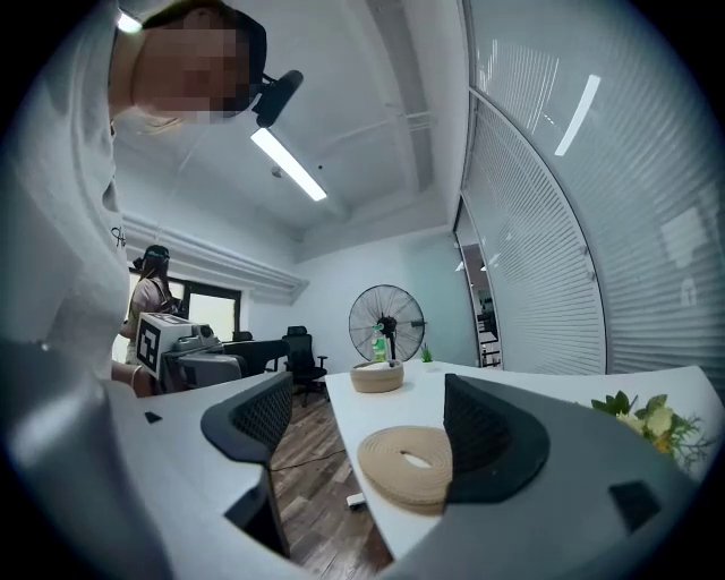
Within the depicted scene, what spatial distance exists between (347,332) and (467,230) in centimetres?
244.2

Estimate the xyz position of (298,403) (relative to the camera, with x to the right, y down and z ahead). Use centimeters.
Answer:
(-94.0, 166.3, 216.6)

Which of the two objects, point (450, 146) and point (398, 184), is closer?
point (450, 146)

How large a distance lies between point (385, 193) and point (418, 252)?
4.726 ft

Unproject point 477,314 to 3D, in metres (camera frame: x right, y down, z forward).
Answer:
(1.647, 0.338, 2.178)

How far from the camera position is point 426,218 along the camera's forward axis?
2.76 m

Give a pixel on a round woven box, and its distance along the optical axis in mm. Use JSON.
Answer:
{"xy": [376, 375], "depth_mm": 580}

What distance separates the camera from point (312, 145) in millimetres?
1959

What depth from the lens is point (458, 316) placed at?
230.3 cm

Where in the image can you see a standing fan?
(385, 321)

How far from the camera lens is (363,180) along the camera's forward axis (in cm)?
274.9

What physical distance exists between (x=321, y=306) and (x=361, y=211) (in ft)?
6.79

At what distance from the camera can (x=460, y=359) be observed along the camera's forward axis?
7.187 ft

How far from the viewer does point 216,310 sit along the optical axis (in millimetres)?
2279

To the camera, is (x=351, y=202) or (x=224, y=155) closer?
(x=224, y=155)

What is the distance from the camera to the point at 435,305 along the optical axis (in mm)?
2439

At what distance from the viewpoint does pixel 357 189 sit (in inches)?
116.03

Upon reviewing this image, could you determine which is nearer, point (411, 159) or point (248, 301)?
point (411, 159)

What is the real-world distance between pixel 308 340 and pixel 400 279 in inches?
73.73
